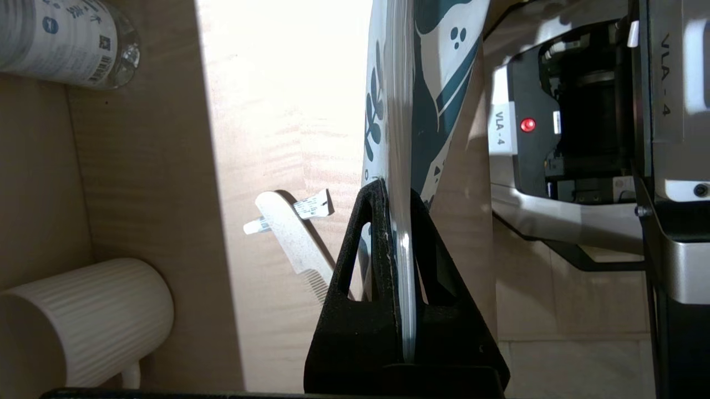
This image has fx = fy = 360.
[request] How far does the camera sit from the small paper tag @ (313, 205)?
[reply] Roughly 259 mm.
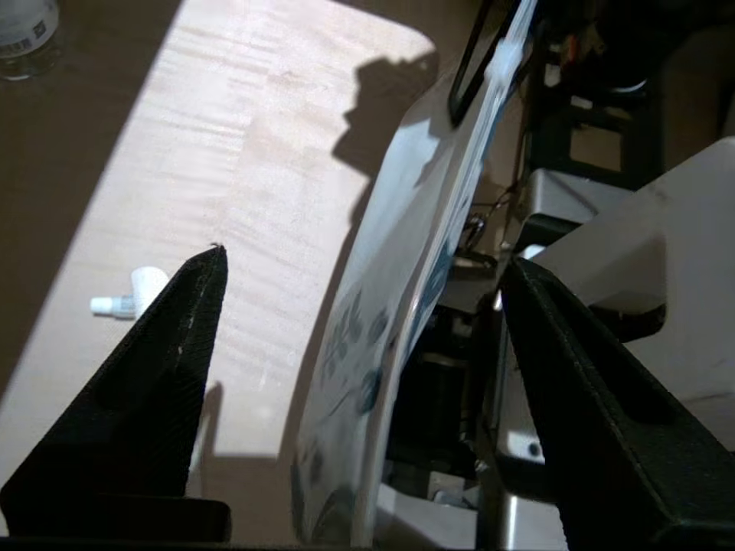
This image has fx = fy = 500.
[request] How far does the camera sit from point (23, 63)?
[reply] Roughly 293 mm.
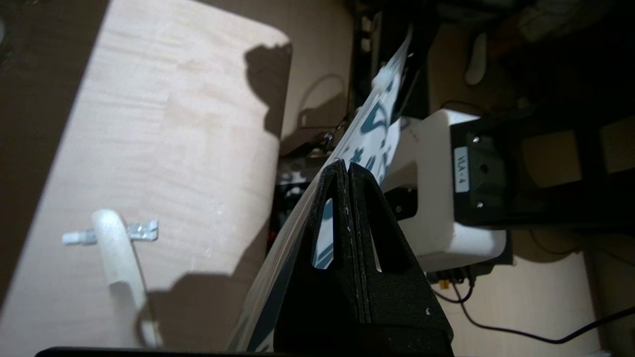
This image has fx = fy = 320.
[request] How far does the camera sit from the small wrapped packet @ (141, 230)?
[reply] Roughly 290 mm.
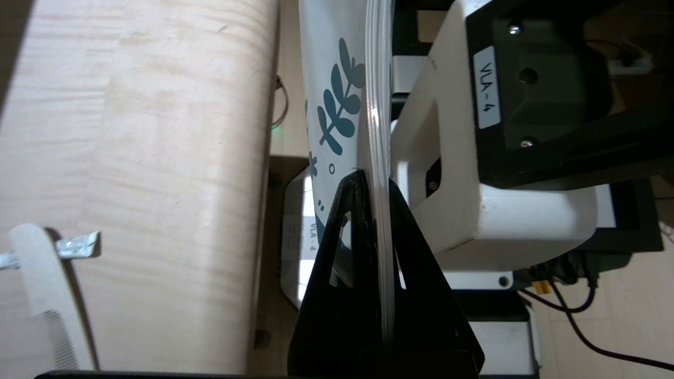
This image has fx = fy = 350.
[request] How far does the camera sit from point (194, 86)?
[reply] Roughly 298 mm.
